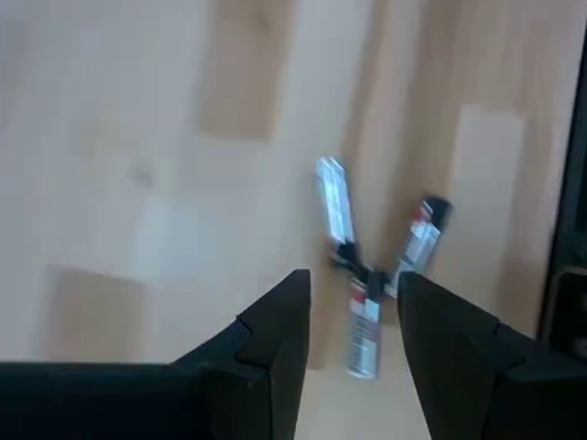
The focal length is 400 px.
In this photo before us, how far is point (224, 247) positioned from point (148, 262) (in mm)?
37

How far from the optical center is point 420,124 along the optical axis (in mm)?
186

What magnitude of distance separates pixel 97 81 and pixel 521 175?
0.209m

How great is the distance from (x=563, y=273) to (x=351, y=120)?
12.0 cm

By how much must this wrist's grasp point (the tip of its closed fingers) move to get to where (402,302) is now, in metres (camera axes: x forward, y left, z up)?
(-0.010, -0.010, -0.001)

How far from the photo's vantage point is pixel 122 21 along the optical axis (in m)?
0.196

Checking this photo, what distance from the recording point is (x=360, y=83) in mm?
189

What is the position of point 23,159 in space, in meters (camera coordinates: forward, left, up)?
(0.197, 0.128, 0.029)

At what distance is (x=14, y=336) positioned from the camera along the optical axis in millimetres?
194

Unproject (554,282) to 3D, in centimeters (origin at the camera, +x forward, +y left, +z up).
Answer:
(17.5, -12.1, -2.9)

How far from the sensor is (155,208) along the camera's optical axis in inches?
7.56

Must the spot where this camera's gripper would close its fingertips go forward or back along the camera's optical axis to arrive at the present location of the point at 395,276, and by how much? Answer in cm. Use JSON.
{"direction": "forward", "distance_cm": 7.4}

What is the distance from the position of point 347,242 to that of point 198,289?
0.073 metres

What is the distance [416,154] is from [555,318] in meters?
0.098

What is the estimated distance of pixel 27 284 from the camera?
0.638ft

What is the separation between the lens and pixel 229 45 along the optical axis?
0.193 metres

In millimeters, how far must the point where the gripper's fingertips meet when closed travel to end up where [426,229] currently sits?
87

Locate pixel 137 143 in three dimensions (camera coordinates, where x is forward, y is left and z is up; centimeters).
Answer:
(19.4, 7.4, 3.6)

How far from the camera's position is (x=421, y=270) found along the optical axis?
0.596 feet

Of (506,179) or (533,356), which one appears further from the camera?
(506,179)

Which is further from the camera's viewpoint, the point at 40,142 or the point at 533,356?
the point at 40,142

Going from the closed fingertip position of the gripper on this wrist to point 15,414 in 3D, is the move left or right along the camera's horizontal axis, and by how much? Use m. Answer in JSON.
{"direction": "left", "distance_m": 0.043}

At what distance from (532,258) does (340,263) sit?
0.302 feet

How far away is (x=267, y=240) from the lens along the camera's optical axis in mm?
188

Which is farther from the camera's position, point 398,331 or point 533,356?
point 398,331
